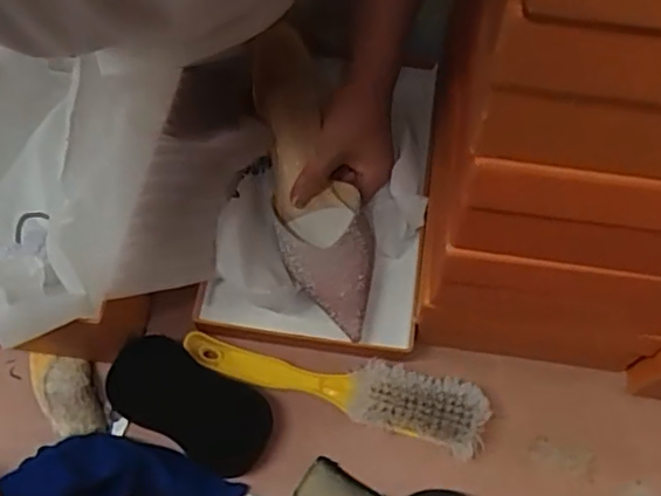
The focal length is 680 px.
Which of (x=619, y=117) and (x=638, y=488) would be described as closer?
(x=619, y=117)

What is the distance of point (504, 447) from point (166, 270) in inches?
11.24

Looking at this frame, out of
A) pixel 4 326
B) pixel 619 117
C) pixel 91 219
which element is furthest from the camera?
pixel 91 219

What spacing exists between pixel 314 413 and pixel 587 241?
25.7 centimetres

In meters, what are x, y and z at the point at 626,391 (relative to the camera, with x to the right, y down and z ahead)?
(0.235, 0.114, 0.542)

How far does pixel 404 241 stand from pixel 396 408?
148 millimetres

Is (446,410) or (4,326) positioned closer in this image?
(4,326)

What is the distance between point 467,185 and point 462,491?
0.273m

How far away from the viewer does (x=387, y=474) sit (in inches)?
19.99

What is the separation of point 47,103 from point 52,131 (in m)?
0.074

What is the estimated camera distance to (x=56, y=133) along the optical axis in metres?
0.601

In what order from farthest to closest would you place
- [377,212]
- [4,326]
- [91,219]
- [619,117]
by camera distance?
1. [377,212]
2. [91,219]
3. [4,326]
4. [619,117]

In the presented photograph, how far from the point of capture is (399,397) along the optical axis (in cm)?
50.3

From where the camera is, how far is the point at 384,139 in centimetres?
56.6

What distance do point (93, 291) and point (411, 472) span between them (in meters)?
0.264

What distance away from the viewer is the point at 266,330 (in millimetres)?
552

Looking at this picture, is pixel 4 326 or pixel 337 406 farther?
pixel 337 406

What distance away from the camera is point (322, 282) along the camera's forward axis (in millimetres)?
546

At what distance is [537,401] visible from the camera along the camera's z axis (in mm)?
532

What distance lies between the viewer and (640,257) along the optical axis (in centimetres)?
36.7

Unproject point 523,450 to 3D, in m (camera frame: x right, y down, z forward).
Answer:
(0.146, 0.154, 0.517)

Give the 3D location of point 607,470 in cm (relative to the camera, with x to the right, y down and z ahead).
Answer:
(20.7, 16.6, 51.0)

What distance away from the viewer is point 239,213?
0.547 m
